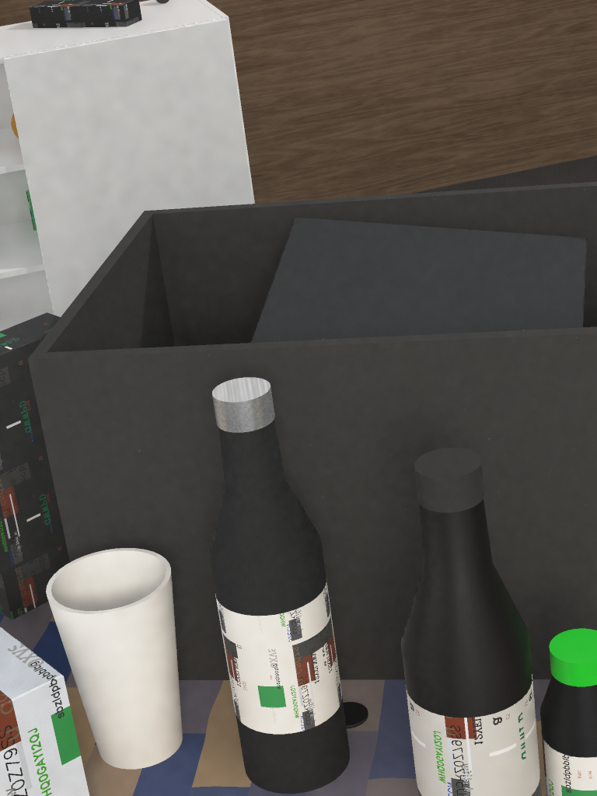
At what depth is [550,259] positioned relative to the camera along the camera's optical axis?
1.062 m

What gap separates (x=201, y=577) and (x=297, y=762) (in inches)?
5.47

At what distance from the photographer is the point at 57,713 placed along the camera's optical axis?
86.2cm

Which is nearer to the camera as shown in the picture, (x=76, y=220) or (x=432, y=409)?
(x=432, y=409)

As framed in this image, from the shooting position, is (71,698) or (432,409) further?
(71,698)

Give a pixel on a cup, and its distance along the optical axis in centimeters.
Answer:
(122,651), 90.0 centimeters

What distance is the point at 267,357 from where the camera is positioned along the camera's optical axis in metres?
0.913

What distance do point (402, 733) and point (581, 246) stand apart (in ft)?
1.127

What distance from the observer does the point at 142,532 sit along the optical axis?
977 millimetres

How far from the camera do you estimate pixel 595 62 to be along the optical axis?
15.081ft

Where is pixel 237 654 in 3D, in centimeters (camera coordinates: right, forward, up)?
(-3.2, 87.6, -13.7)

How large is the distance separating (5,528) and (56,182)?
65.79 inches

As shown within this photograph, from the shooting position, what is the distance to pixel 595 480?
0.910m

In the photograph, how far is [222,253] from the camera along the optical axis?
1165mm

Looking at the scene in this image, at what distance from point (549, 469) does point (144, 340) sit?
1.105 feet

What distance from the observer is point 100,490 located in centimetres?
96.9

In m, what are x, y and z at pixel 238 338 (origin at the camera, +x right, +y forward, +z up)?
(-0.044, 1.191, 0.043)

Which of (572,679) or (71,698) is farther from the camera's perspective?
(71,698)
